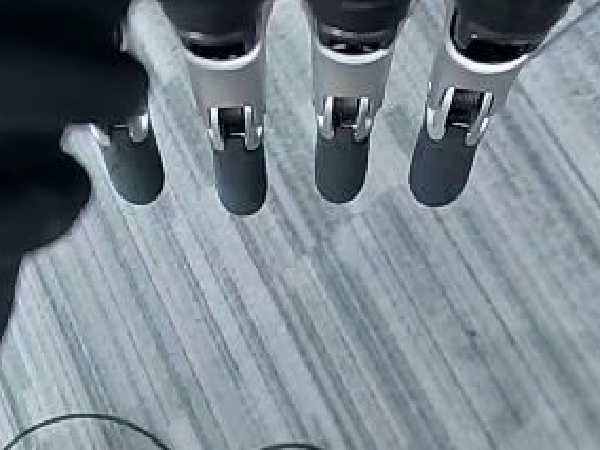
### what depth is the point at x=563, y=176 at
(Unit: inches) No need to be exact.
Depth: 26 inches.

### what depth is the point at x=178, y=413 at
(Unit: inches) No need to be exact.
Depth: 31 inches.

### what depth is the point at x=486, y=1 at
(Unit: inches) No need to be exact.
Depth: 4 inches.

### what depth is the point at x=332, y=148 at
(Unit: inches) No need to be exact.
Depth: 7 inches.

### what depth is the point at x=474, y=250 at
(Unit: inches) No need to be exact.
Depth: 27 inches.

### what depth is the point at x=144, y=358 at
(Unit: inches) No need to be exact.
Depth: 33 inches.

